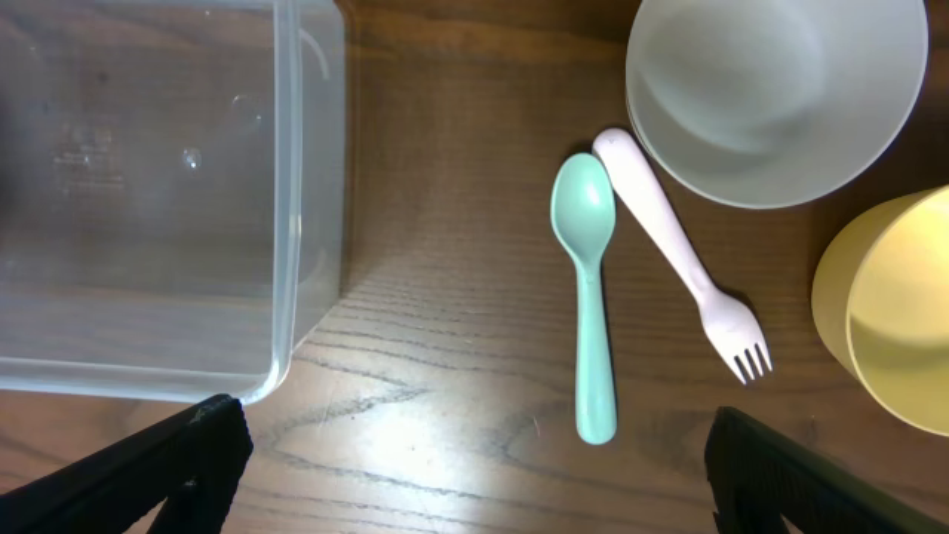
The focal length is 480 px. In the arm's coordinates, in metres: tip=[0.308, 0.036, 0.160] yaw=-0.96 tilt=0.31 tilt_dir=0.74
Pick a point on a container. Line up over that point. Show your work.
Container: at (319, 195)
Spot straight below the gripper: (485, 290)
Offset right in the image ≈ -0.090 m
Offset up in the image ≈ 0.052 m
Image right, in the arm's axes = (cos(yaw), sin(yaw)) = (cos(-0.96), sin(-0.96)) = (0.574, -0.819)
Image up, in the arm's axes = (-sin(yaw), cos(yaw)) = (0.819, 0.574)
Move = offset right × image right + offset up × image up = -0.090 × (0.574, -0.819) + 0.052 × (0.819, 0.574) = (-0.009, 0.104) m
Goal = tip + move = (0.308, 0.036) + (-0.009, 0.104) = (0.299, 0.140) m
Distance to move = √((-0.009)² + 0.104²) = 0.104 m
Already lined up (within 0.02 m)? 0.104 ≥ 0.02, so no
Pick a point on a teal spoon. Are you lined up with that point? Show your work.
Teal spoon: at (589, 298)
Spot straight below the gripper: (485, 290)
Offset right in the image ≈ 0.057 m
Offset up in the image ≈ -0.004 m
Image right, in the arm's axes = (cos(yaw), sin(yaw)) = (cos(-0.96), sin(-0.96)) = (0.574, -0.819)
Image up, in the arm's axes = (-sin(yaw), cos(yaw)) = (0.819, 0.574)
Move = offset right × image right + offset up × image up = 0.057 × (0.574, -0.819) + (-0.004) × (0.819, 0.574) = (0.029, -0.049) m
Goal = tip + move = (0.308, 0.036) + (0.029, -0.049) = (0.337, -0.013) m
Distance to move = √(0.029² + (-0.049)²) = 0.057 m
Lined up (within 0.02 m)? 0.057 ≥ 0.02, so no
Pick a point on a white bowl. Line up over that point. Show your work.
White bowl: at (771, 89)
Spot straight below the gripper: (485, 290)
Offset right in the image ≈ 0.144 m
Offset up in the image ≈ 0.105 m
Image right, in the arm's axes = (cos(yaw), sin(yaw)) = (cos(-0.96), sin(-0.96)) = (0.574, -0.819)
Image up, in the arm's axes = (-sin(yaw), cos(yaw)) = (0.819, 0.574)
Move = offset right × image right + offset up × image up = 0.144 × (0.574, -0.819) + 0.105 × (0.819, 0.574) = (0.169, -0.058) m
Goal = tip + move = (0.308, 0.036) + (0.169, -0.058) = (0.477, -0.022) m
Distance to move = √(0.169² + (-0.058)²) = 0.179 m
Already lined up (within 0.02 m)? 0.179 ≥ 0.02, so no
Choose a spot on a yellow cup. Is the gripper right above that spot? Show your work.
Yellow cup: at (890, 313)
Spot straight below the gripper: (485, 290)
Offset right in the image ≈ 0.215 m
Offset up in the image ≈ -0.010 m
Image right, in the arm's axes = (cos(yaw), sin(yaw)) = (cos(-0.96), sin(-0.96)) = (0.574, -0.819)
Image up, in the arm's axes = (-sin(yaw), cos(yaw)) = (0.819, 0.574)
Move = offset right × image right + offset up × image up = 0.215 × (0.574, -0.819) + (-0.010) × (0.819, 0.574) = (0.115, -0.182) m
Goal = tip + move = (0.308, 0.036) + (0.115, -0.182) = (0.423, -0.146) m
Distance to move = √(0.115² + (-0.182)²) = 0.215 m
Lined up (within 0.02 m)? 0.215 ≥ 0.02, so no
